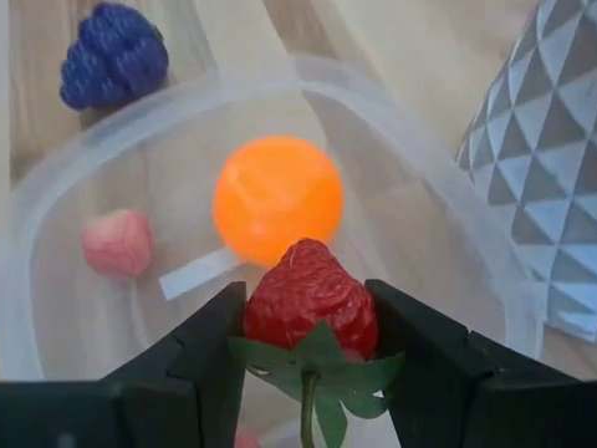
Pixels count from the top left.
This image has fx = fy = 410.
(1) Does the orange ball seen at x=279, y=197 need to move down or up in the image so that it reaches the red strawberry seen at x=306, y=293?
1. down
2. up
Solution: 1
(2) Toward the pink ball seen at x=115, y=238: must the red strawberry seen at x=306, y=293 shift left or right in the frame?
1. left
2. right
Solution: 1
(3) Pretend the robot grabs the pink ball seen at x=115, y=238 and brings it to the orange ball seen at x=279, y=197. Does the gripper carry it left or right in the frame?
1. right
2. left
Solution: 1
